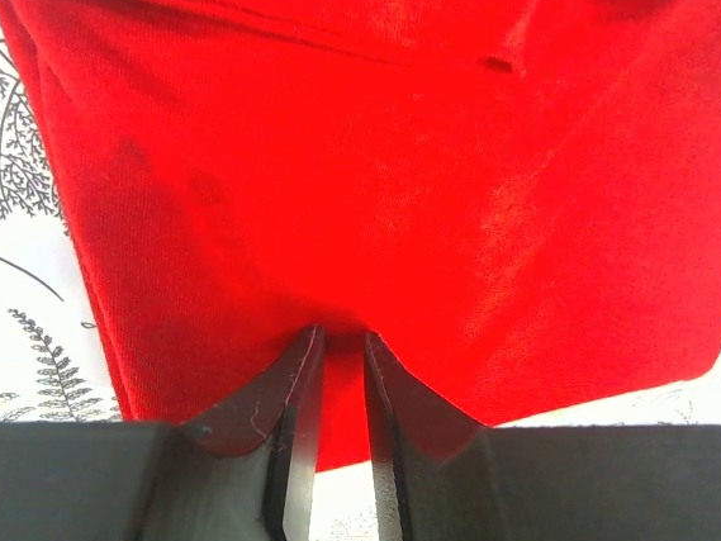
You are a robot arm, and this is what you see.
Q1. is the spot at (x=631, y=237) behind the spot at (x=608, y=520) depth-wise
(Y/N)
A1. Y

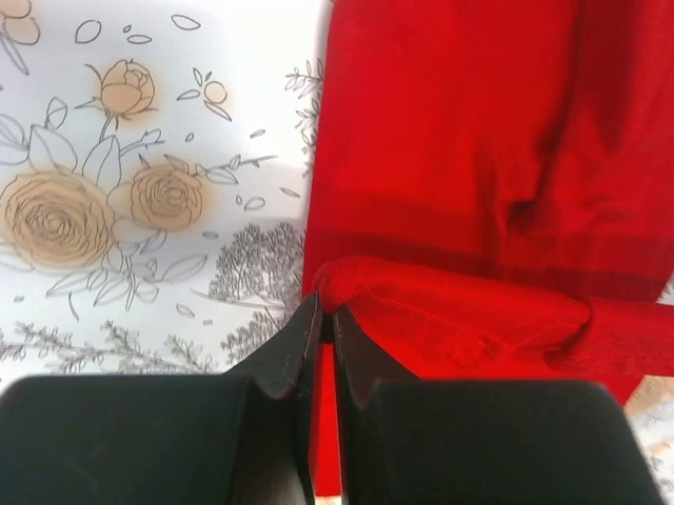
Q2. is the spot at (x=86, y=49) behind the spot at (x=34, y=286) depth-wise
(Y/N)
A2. N

